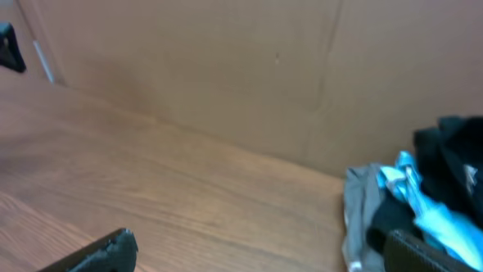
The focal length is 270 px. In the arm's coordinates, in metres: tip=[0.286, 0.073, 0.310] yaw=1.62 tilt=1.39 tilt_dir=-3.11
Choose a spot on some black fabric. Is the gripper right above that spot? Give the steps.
Black fabric: pixel (477, 142)
Going straight down, the gripper lands: below the picture
Offset right in the picture ≈ 0.280 m
Offset up in the picture ≈ 0.214 m
Picture right, in the arm's axes = (cos(yaw), sin(yaw)) = (cos(1.62), sin(1.62)) = (-0.049, 0.999)
Picture up, in the arm's axes = (-sin(yaw), cos(yaw)) = (-0.999, -0.049)
Move = offset right * picture right + offset up * picture up = 0.280 * (-0.049, 0.999) + 0.214 * (-0.999, -0.049) = (-0.228, 0.269) m
Target = tip + move = (0.286, 0.073) + (-0.228, 0.269) = (0.058, 0.342) m
Distance to move = sqrt((-0.228)^2 + 0.269^2) = 0.353 m
Lined up (within 0.02 m)? 0.353 >= 0.02, so no
